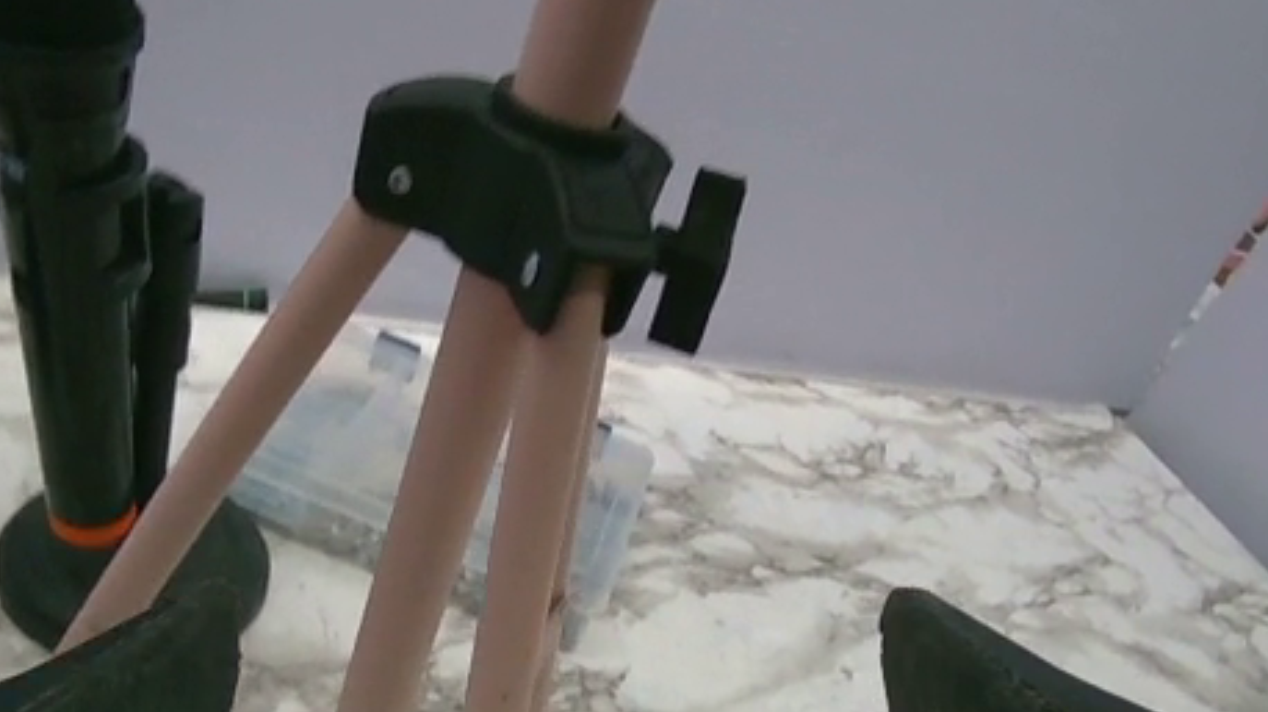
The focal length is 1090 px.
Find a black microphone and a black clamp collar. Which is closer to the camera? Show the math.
Black microphone: at (48, 103), depth ≈ 29.6 cm
Black clamp collar: at (532, 200), depth ≈ 18.3 cm
Depths: 18.3 < 29.6
Closer to the camera: black clamp collar
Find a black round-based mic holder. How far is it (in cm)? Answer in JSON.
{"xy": [40, 583], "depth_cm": 44.3}
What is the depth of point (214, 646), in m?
0.140
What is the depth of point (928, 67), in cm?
72.1
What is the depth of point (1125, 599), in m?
0.743
